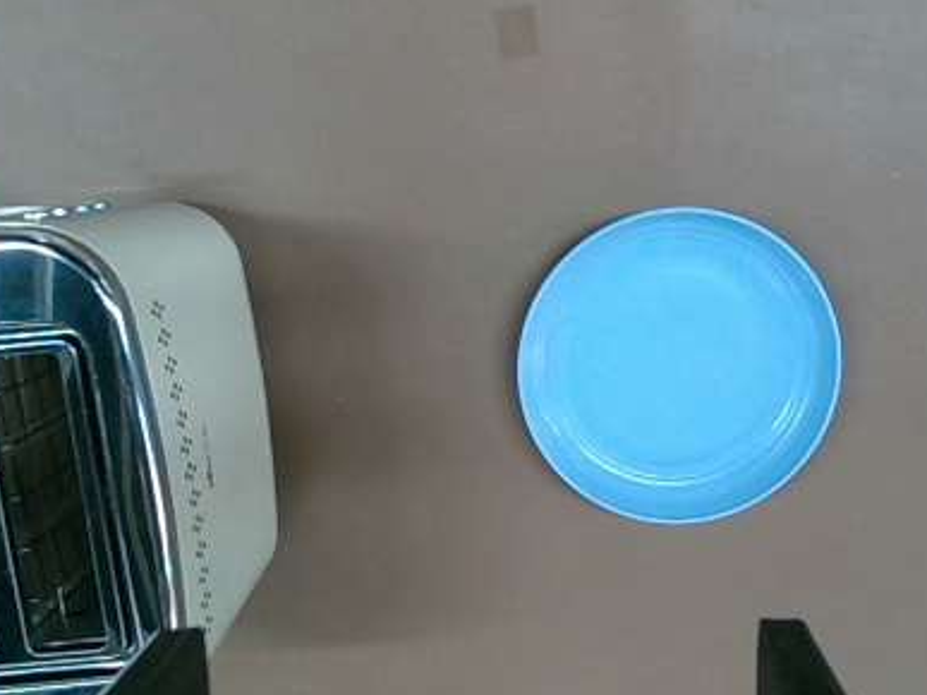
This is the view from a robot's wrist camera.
If you stood in front of the camera looking at it, would the toaster at [80, 331] be on your left? -> No.
If the two vertical halves of the frame changed places, would the blue plate at [681, 331] be found to the left of the centre line? -> Yes.
Which half of the picture would contain the blue plate at [681, 331], right or left, after a flip that keeps the left and right edges where they are? -> Right.
